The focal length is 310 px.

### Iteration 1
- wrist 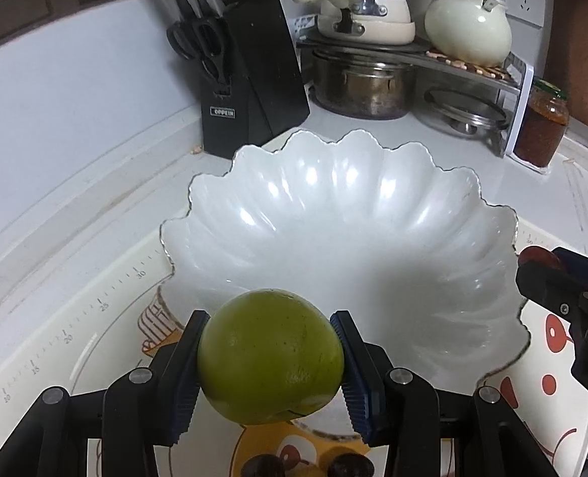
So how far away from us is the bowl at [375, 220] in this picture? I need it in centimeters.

roughly 30.7 cm

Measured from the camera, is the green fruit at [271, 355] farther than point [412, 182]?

no

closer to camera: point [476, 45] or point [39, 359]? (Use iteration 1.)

point [39, 359]

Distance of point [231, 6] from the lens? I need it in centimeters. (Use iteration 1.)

roughly 26.3 cm


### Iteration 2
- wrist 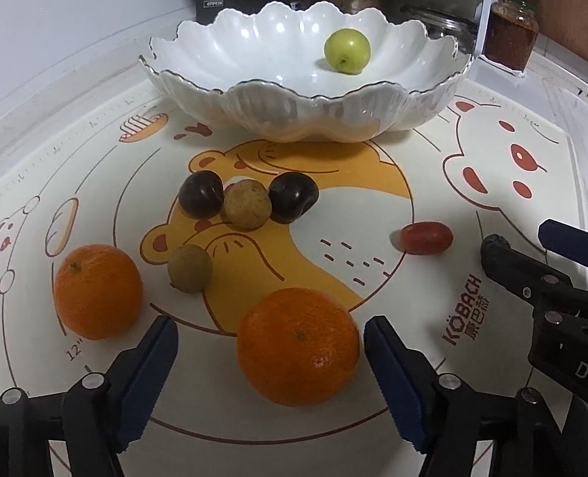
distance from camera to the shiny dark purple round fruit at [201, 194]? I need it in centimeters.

roughly 16.4 cm


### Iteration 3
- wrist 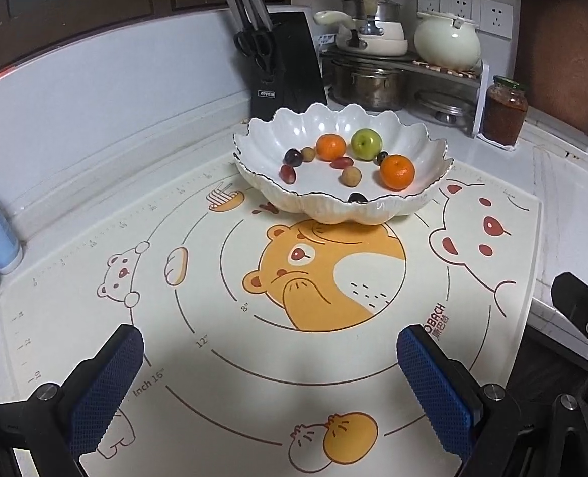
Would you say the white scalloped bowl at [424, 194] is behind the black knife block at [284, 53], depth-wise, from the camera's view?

no

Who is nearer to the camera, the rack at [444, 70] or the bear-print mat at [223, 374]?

the bear-print mat

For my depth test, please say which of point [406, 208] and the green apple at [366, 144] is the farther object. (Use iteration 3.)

the green apple at [366, 144]

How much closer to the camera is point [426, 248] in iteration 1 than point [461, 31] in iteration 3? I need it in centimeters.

19.7 cm

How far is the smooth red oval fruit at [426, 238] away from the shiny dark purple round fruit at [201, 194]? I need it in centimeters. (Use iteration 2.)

roughly 12.4 cm

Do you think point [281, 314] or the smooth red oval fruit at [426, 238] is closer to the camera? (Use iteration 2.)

point [281, 314]

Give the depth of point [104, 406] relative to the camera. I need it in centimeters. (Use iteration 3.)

roughly 7.0 cm

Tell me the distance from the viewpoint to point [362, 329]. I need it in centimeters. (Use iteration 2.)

roughly 13.6 cm

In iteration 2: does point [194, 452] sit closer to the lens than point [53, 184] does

yes

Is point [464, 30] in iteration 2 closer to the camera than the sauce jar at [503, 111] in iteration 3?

yes

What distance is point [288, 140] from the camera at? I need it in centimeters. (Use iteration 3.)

roughly 46.6 cm

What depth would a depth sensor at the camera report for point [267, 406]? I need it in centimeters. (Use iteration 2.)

roughly 11.5 cm

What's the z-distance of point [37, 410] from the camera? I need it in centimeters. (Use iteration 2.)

roughly 5.2 cm

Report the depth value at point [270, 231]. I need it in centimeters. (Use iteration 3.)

roughly 35.0 cm

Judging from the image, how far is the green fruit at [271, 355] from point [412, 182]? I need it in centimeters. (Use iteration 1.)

roughly 27.2 cm

